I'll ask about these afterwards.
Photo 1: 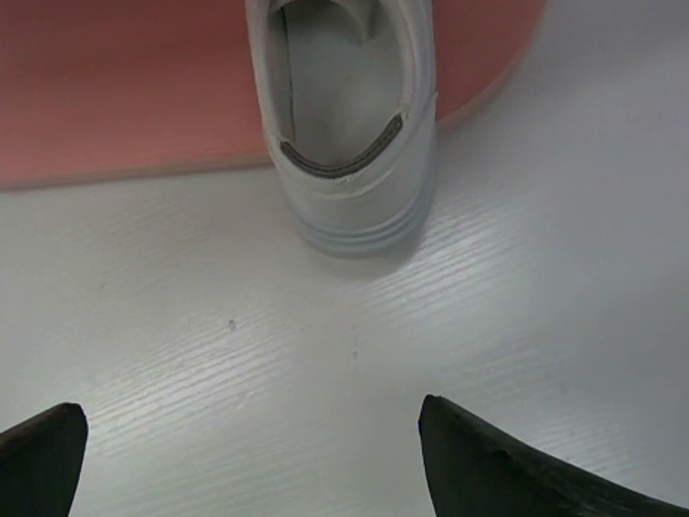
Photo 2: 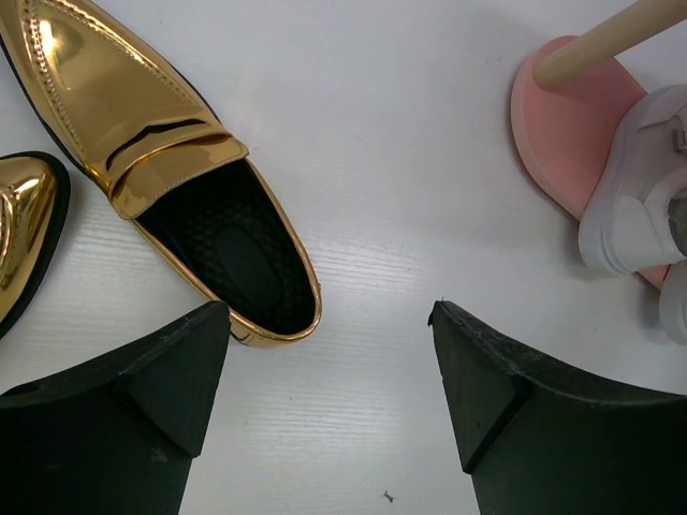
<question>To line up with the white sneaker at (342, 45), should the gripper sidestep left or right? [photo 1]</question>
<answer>Right.</answer>
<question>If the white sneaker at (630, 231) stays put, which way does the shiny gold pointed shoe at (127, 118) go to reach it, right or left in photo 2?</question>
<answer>Right.</answer>
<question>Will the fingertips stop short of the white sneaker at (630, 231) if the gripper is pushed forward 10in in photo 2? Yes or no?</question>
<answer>No.</answer>
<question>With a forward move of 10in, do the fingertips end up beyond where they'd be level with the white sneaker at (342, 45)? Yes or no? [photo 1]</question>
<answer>Yes.</answer>
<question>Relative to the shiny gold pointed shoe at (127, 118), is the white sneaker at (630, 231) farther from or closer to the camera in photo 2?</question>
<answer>Farther.</answer>
